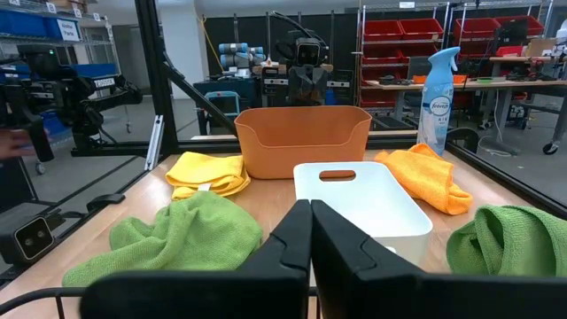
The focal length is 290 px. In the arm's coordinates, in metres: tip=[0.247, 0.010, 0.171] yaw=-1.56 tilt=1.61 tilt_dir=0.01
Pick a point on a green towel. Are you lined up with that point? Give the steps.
Green towel: at (204, 235)
Going straight down, the gripper lands: below the picture
Gap right in the picture: about -0.123 m
Gap up in the picture: about 0.211 m
Picture right, in the arm's axes = (cos(yaw), sin(yaw)) = (cos(-1.56), sin(-1.56)) = (0.011, -1.000)
Picture up, in the arm's axes = (-sin(yaw), cos(yaw)) = (1.000, 0.011)
Move = gap right * picture right + gap up * picture up = -0.123 * (0.011, -1.000) + 0.211 * (1.000, 0.011) = (0.210, 0.125) m
Target = tip + move = (0.247, 0.010) + (0.210, 0.125) = (0.457, 0.135) m
Length of the move = sqrt(0.210^2 + 0.125^2) = 0.244 m
Lined up (within 0.02 m)? 0.244 >= 0.02, so no
